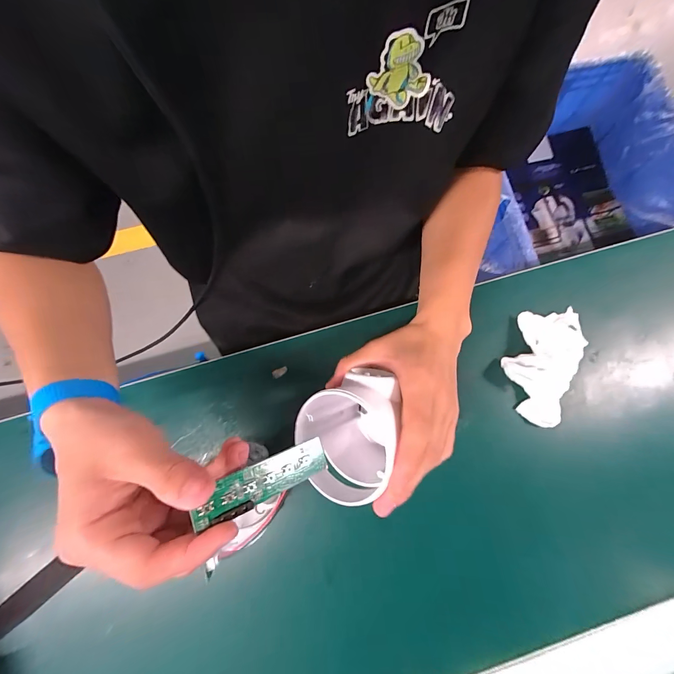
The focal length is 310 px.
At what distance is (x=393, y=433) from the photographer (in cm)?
20.1

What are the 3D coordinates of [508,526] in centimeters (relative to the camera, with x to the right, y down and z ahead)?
(21.3, 23.6, 38.1)

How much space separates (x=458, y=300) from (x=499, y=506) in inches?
11.25

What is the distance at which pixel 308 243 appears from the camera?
1.258 feet

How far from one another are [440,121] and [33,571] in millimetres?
520

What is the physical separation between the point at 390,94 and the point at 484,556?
498mm

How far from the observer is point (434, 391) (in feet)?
0.71

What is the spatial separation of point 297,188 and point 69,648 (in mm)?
516

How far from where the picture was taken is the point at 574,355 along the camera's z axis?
1.015ft

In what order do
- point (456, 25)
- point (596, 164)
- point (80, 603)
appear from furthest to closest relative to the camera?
point (596, 164) → point (80, 603) → point (456, 25)

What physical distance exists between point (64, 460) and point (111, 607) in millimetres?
266

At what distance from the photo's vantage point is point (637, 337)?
349 millimetres

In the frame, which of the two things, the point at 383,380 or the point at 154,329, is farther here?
the point at 154,329

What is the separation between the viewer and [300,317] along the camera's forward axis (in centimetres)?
39.2

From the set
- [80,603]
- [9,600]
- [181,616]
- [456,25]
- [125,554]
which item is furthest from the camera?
[181,616]

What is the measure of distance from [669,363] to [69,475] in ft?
1.77

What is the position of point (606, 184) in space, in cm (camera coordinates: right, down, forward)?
(69.8, -39.4, 79.3)

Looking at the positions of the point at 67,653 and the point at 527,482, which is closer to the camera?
the point at 67,653

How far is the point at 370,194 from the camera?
359mm

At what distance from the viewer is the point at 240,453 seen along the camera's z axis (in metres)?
0.18

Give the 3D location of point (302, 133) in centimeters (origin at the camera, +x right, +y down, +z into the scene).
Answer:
(-3.8, -22.3, 33.5)

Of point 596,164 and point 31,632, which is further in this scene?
point 596,164

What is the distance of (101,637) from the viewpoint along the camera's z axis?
303 millimetres
